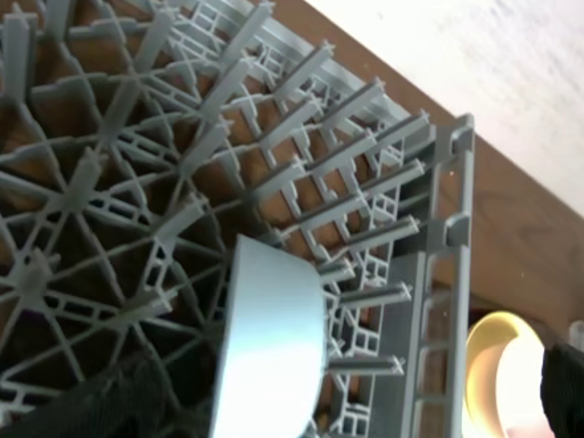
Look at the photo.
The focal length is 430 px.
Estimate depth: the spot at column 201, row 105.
34.3 centimeters
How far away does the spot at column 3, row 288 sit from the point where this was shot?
25.9 centimeters
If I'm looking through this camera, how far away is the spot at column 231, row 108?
36.7 centimeters
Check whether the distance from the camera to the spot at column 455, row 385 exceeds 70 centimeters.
nope
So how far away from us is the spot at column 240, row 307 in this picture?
19.9 centimeters
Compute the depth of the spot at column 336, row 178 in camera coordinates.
41.1 centimeters
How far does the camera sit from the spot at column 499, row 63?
46.4 centimeters
